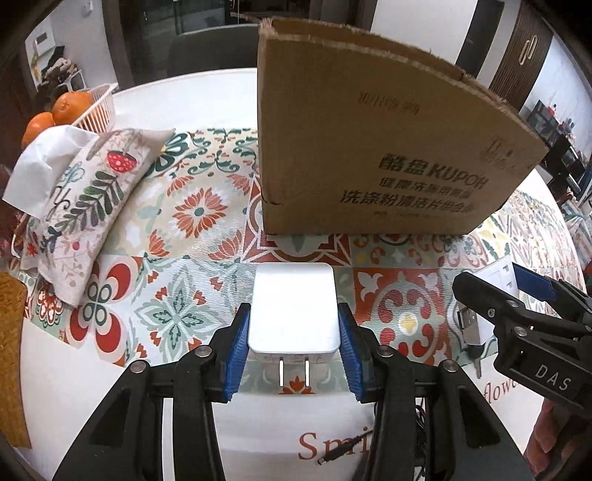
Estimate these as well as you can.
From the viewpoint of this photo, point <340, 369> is 6 inches away.
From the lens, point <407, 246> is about 8 inches away.
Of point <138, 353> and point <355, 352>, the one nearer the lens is point <355, 352>.
